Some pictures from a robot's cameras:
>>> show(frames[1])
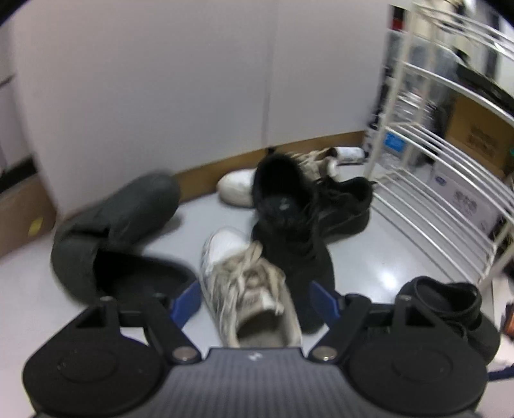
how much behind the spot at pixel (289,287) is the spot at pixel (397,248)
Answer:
143 mm.
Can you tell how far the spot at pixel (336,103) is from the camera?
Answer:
596 mm.
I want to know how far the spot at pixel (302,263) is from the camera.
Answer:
344 mm.
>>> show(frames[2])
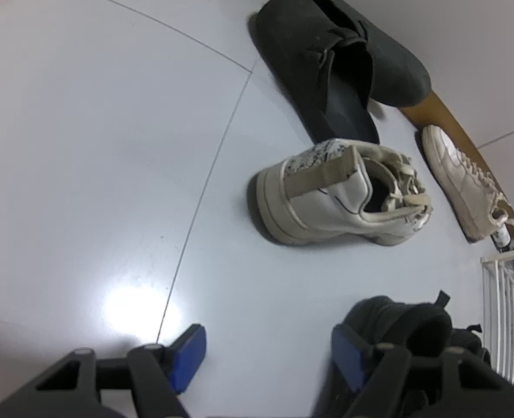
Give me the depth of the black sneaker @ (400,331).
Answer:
256 mm.
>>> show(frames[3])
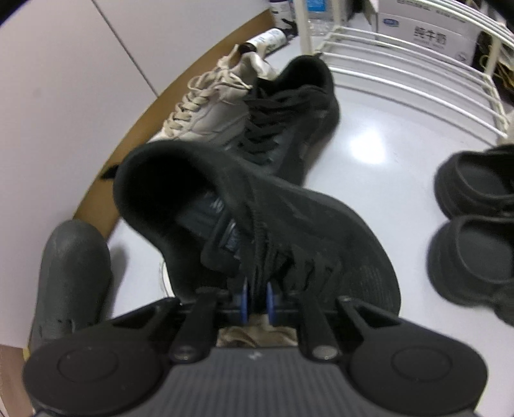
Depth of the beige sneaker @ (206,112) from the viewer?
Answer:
309 mm.
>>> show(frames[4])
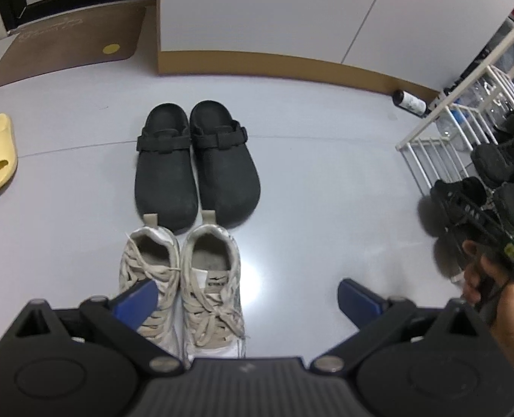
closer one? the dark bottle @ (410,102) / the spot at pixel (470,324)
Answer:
The spot at pixel (470,324).
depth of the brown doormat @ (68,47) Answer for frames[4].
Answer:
649 mm.
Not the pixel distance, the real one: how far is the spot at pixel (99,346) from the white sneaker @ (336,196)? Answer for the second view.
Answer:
220 mm.
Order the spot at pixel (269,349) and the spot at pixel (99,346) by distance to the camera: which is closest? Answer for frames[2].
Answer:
The spot at pixel (99,346).
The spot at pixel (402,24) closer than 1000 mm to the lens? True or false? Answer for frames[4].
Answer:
True.
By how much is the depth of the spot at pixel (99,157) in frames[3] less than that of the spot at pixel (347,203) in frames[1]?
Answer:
138 mm.
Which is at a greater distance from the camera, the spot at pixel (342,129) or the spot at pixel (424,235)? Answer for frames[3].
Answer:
The spot at pixel (342,129).
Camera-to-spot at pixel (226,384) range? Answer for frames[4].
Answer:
53 mm.
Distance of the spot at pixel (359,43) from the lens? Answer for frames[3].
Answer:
436 mm.
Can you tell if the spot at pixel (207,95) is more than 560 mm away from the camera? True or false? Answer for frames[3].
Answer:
False.
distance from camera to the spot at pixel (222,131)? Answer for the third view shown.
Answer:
339 mm.
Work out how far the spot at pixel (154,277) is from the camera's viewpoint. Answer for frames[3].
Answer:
311 mm.
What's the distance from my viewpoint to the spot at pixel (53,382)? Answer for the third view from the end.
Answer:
65 mm.
